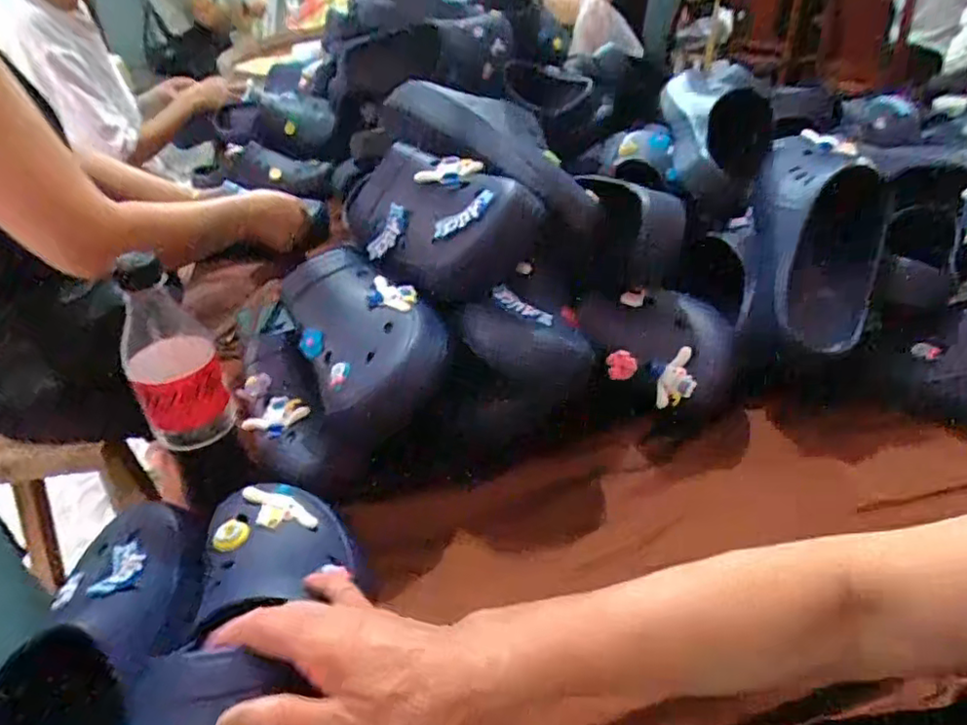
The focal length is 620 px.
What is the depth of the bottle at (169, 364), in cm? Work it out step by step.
Edges: (135, 253), (200, 449)
True size ≈ 15.5 cm
Apparent size = √((200 - 135)² + (449 - 253)²) = 206 px
Distance = focal length · true size / apparent size = 620 · 15.5 / 206 = 46.7 cm
